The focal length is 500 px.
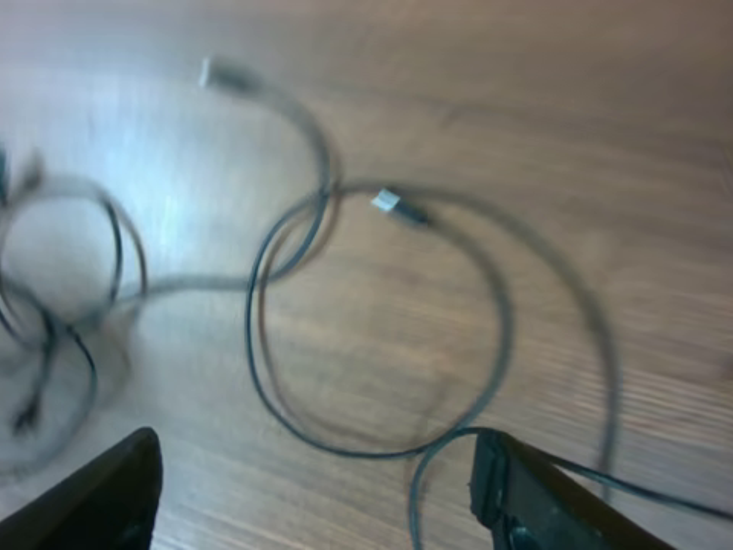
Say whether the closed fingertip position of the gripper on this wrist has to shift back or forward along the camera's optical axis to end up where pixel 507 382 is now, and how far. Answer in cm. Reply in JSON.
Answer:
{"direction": "forward", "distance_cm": 18.4}

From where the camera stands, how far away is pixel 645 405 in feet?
0.879

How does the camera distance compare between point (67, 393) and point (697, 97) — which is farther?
point (67, 393)

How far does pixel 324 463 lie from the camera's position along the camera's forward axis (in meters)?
0.290

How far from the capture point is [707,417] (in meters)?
0.263

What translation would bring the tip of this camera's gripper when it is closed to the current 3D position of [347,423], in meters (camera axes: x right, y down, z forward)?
(-0.003, 0.052, 0.195)

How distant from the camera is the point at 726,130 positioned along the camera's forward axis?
27.1cm

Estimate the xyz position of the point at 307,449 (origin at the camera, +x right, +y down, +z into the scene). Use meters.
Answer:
(-0.035, 0.104, 0.292)

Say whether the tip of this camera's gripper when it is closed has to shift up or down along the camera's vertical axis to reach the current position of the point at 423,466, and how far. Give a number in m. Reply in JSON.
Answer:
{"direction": "down", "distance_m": 0.073}

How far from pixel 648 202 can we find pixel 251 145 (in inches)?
9.02

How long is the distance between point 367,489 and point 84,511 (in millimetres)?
244

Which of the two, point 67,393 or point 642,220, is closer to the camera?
point 642,220

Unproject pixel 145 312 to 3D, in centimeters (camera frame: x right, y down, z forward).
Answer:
(-14.5, 2.5, 31.3)

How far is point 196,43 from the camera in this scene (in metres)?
0.320

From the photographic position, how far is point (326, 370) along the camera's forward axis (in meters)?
0.294

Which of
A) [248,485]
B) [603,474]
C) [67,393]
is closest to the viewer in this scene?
[603,474]

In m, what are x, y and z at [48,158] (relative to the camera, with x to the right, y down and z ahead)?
(-0.227, -0.083, 0.332)

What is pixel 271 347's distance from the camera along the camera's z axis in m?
0.299

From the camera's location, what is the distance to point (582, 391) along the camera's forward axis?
0.273 metres

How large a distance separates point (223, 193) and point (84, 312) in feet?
0.416

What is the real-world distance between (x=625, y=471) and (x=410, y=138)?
0.214 metres

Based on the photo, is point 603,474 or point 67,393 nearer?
point 603,474

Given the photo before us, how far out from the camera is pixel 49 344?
0.323 metres

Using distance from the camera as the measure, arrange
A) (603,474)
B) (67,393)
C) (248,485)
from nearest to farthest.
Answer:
(603,474) → (248,485) → (67,393)

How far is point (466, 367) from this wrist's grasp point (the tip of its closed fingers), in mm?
199

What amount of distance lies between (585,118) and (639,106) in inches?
1.07

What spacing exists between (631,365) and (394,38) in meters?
0.228
